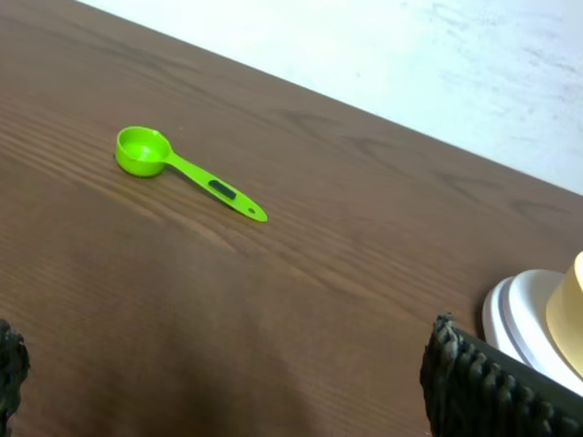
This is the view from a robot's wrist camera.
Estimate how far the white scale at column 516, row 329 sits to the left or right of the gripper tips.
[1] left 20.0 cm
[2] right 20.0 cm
2
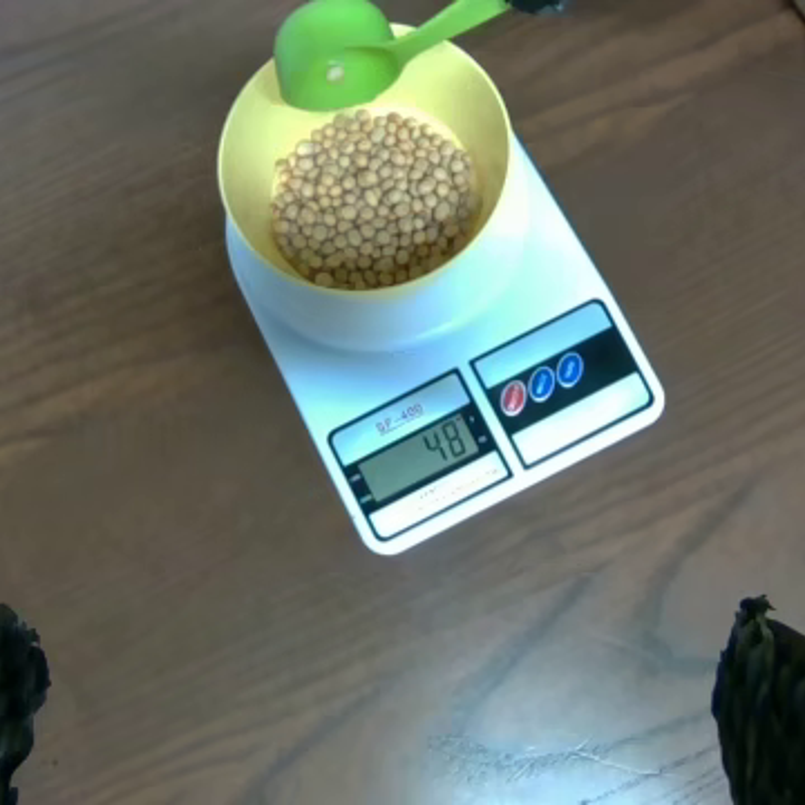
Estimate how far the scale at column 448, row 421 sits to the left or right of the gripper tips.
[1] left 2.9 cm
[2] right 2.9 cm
2
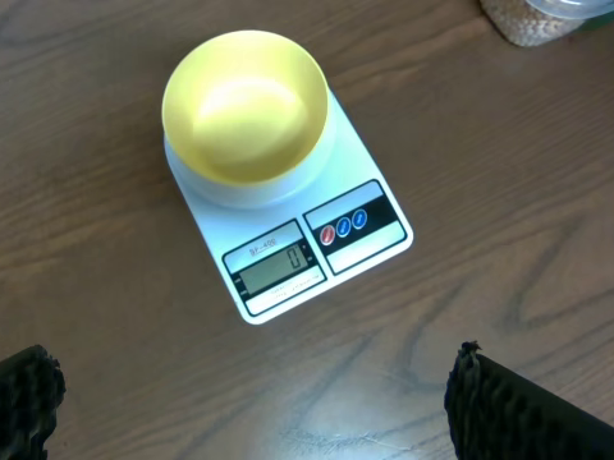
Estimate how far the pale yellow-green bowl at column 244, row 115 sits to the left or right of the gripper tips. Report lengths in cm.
left 1.0 cm
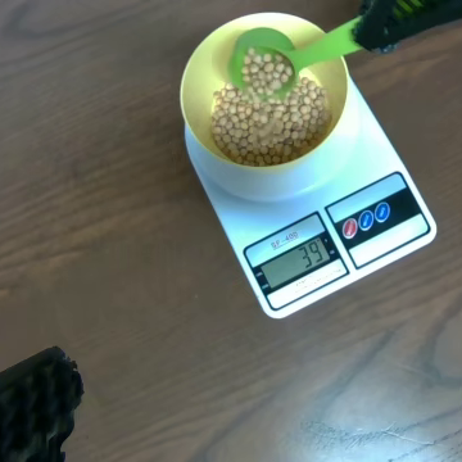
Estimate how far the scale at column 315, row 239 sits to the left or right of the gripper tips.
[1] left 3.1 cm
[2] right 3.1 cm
2
